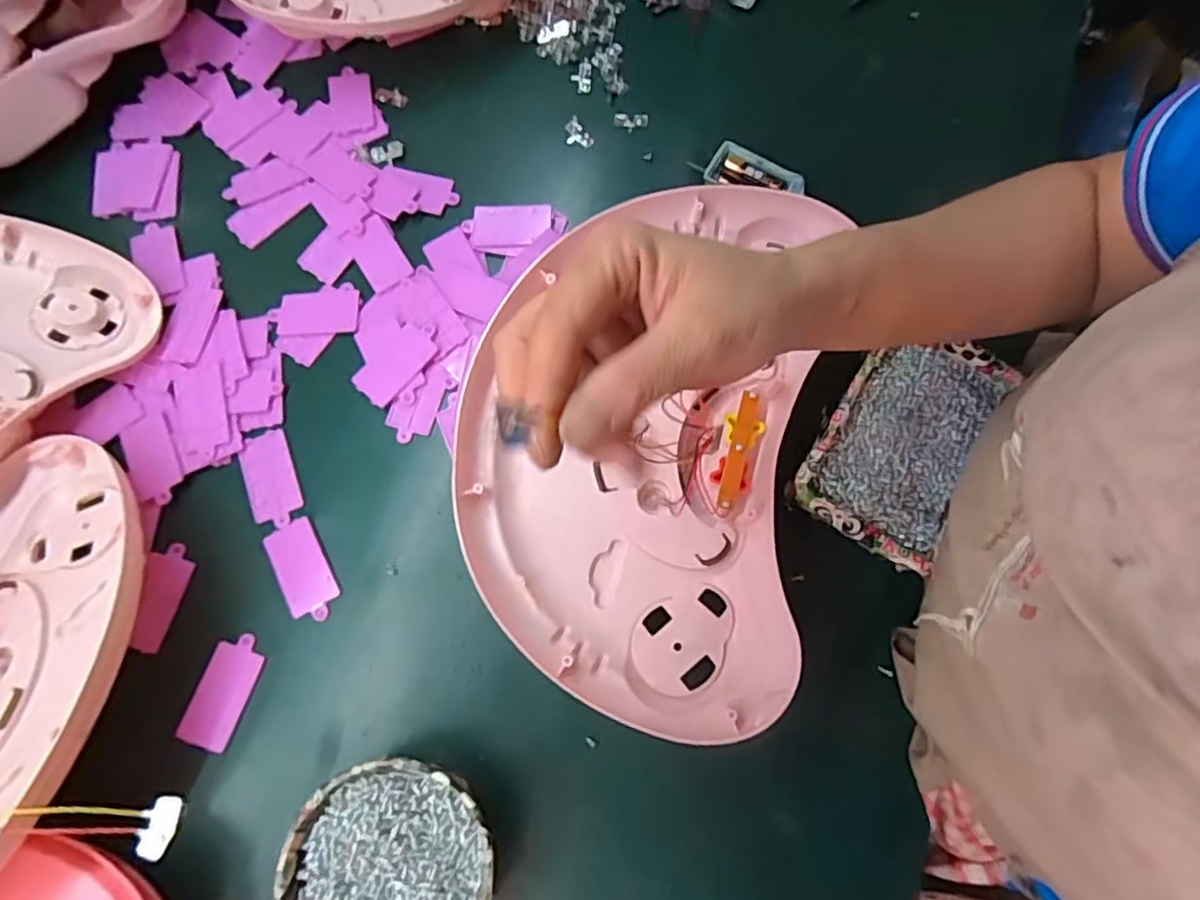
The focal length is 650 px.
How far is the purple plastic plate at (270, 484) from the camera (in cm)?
45.2
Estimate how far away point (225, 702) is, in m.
0.413
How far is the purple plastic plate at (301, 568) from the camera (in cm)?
43.6
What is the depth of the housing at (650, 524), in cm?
42.0
